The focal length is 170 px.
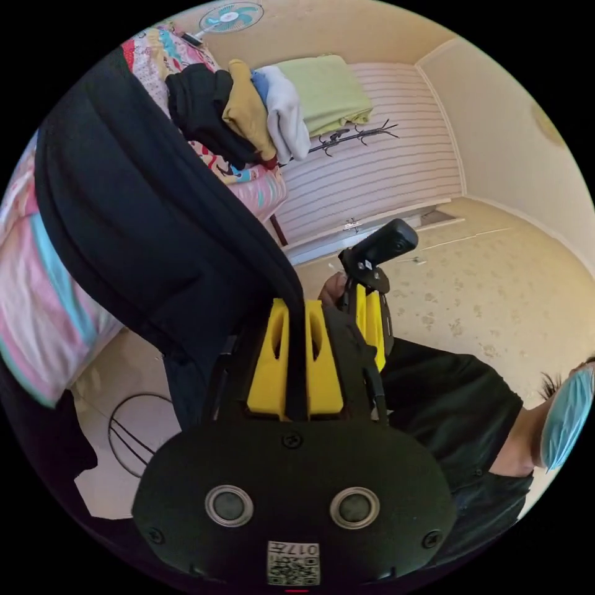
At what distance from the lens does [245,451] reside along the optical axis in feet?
0.137

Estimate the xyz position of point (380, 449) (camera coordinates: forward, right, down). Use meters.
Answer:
(0.041, 0.026, 0.046)

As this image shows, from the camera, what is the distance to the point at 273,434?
4.7 cm

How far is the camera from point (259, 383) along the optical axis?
6.9 centimetres

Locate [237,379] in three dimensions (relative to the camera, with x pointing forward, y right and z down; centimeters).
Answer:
(7.0, -2.8, 3.2)

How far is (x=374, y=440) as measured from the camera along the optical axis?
44 millimetres

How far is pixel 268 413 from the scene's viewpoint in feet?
0.196

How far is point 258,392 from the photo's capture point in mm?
65

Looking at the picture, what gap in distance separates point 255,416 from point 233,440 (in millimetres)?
15

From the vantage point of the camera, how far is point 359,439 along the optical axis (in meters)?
0.045

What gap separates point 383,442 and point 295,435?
0.030m

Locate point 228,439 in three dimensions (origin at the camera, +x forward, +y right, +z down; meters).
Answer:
(0.044, -0.024, 0.044)

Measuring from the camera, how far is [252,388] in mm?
67

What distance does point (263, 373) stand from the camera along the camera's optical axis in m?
0.072
